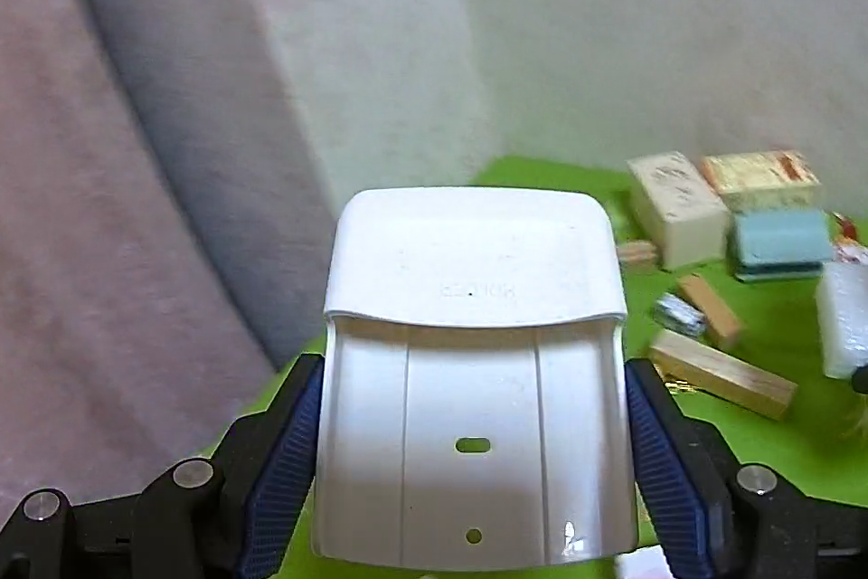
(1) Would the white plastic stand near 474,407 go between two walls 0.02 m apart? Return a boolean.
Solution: false
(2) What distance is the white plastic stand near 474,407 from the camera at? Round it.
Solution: ~0.10 m
